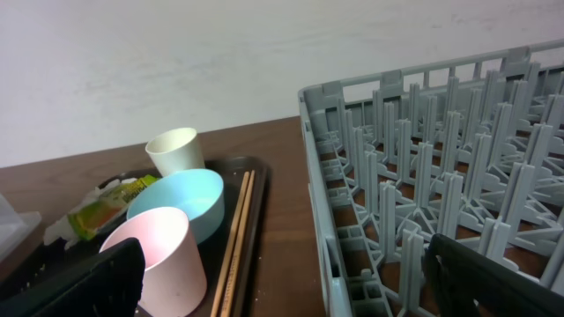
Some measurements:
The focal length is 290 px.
Centring the pink cup at (174,283) horizontally in the photo means moving it to the right.
The horizontal direction the black tray at (49,260) must move in the image to reach the pink cup at (174,283) is right.
Gripper direction (vertical, image) to get away from the pink cup at (174,283): up.
toward the black tray at (49,260), the camera-relative depth direction for the pink cup at (174,283): farther
